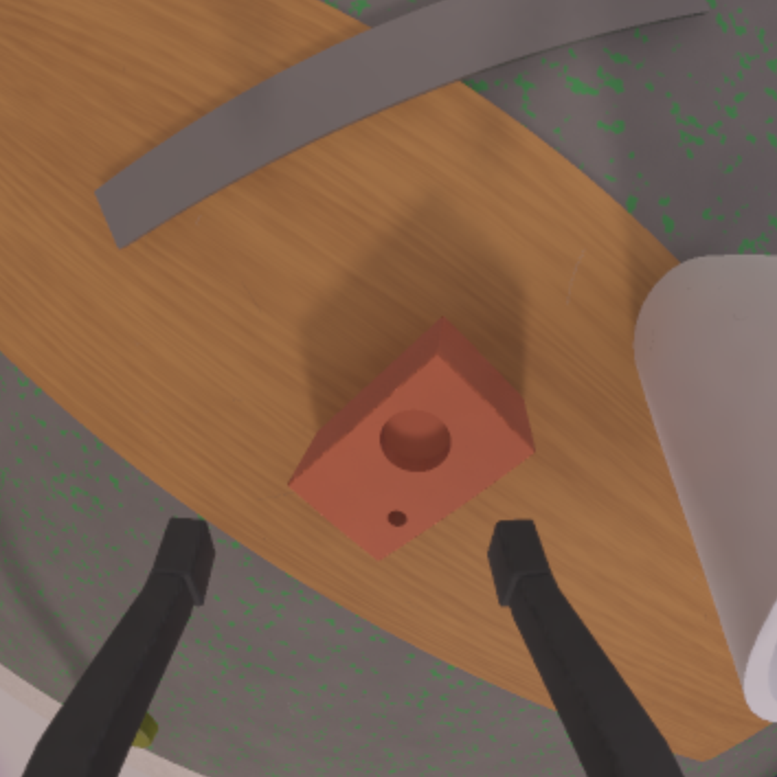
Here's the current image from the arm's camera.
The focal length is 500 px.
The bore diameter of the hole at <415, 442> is 21 mm.
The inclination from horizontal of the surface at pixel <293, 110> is 0 degrees.
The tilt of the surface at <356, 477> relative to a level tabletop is 0 degrees.
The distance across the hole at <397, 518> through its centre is 7 mm.
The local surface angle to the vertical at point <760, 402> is 4 degrees.
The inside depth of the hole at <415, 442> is 7 mm.
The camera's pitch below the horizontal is 65 degrees.
